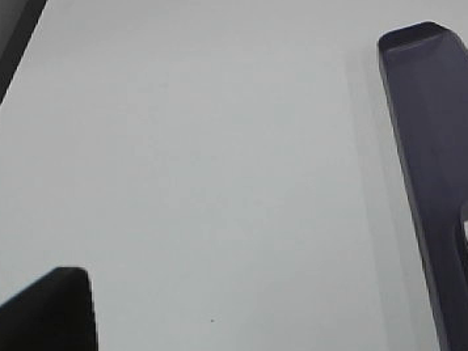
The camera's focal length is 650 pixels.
the purple-grey dustpan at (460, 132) side relative to gripper (left/right) ... Right
tool tip to the purple-grey dustpan along axis ... 37.5 cm
